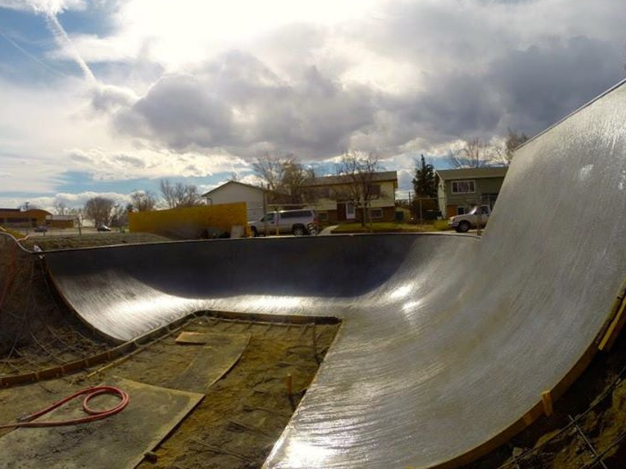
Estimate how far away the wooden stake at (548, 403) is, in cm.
202.0
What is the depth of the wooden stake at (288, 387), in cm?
504.7
